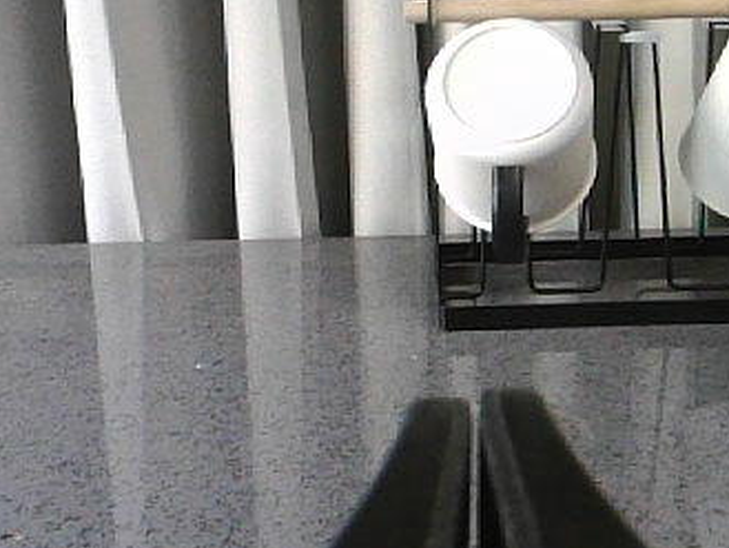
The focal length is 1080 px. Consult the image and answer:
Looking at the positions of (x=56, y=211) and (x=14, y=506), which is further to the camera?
(x=56, y=211)

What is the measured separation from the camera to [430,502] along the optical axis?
91mm

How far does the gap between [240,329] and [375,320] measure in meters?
0.07

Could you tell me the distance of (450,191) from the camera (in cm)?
59.5

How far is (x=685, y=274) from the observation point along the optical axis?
2.141 ft

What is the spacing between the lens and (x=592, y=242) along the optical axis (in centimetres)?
70.7

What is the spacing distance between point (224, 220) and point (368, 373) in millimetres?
321

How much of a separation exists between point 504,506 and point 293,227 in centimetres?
71.7

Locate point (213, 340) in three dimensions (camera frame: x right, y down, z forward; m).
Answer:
(-0.081, 0.036, 0.614)

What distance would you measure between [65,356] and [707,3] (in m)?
0.40

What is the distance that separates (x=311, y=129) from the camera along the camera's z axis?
792 millimetres

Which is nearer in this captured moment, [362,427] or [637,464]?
[637,464]

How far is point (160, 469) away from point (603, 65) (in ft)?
1.33

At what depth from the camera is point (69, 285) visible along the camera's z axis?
2.382 feet

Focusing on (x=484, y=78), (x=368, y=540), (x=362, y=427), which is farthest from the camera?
(x=484, y=78)

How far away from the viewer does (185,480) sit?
0.46m

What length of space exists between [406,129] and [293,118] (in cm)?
8.0

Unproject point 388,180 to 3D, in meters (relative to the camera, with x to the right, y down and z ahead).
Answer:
(0.017, -0.067, 0.787)

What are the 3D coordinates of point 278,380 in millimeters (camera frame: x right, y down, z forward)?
(-42, 52, 554)

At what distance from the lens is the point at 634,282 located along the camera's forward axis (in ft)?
2.13

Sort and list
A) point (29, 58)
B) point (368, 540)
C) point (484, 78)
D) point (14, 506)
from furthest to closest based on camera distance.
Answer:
point (29, 58) > point (484, 78) > point (14, 506) > point (368, 540)

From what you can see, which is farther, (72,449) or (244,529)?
(72,449)

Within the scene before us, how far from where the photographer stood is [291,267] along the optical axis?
734 millimetres
